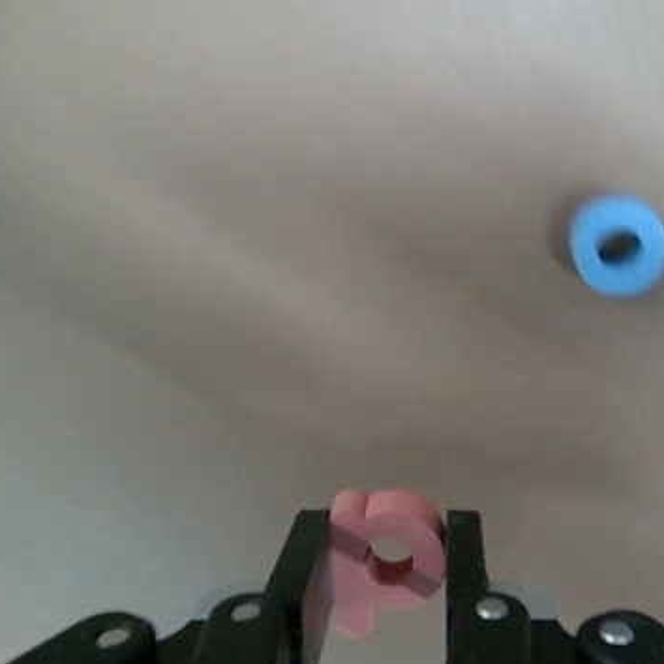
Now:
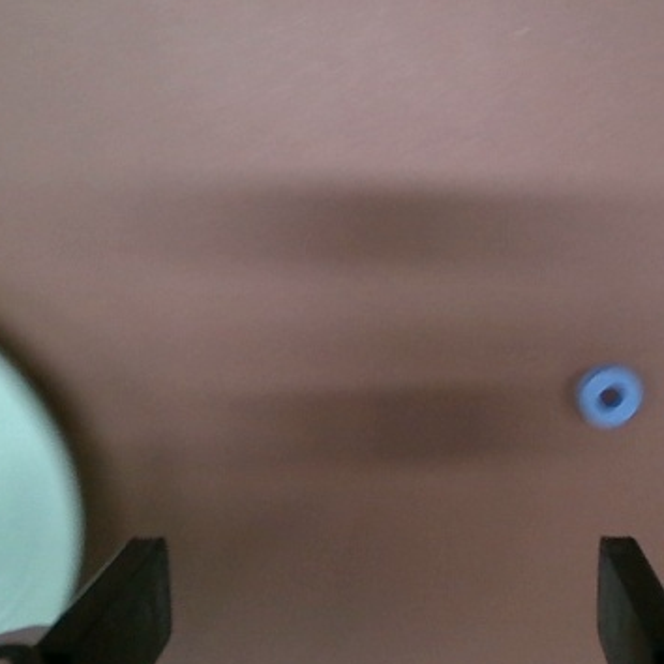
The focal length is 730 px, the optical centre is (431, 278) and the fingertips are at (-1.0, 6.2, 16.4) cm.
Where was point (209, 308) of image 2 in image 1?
out of view
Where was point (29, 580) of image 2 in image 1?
out of view
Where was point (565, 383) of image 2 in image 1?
[572, 192]
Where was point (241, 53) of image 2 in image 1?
out of view
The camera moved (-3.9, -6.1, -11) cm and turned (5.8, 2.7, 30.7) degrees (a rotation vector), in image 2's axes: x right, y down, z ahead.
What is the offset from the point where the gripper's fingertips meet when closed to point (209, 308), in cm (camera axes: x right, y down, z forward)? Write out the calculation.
In image 1: out of view, so can't triangulate
Depth by eye ≈ 28.8 cm
Right of the camera = (x - centre x) · depth / focal length = (209 - 431) · 28.8 / 730 = -8.8 cm
Down from the camera = (y - centre y) · depth / focal length = (308 - 278) · 28.8 / 730 = 1.2 cm
From the fingertips = (right, down, depth) - fingertips = (-8.8, 1.2, 28.8) - (-1.0, 6.2, 16.4) = (-7.8, -5.0, 12.4) cm
Between the fingers? no
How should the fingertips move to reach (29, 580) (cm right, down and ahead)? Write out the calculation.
In image 1: out of view, so can't triangulate
Depth by eye ≈ 29.2 cm
Right of the camera ≈ -16.3 cm
Down from the camera ≈ 12.3 cm
From the fingertips = (right, down, depth) - fingertips = (-16.3, 12.3, 29.2) - (-1.0, 6.2, 16.4) = (-15.3, 6.1, 12.8) cm
Between the fingers? no
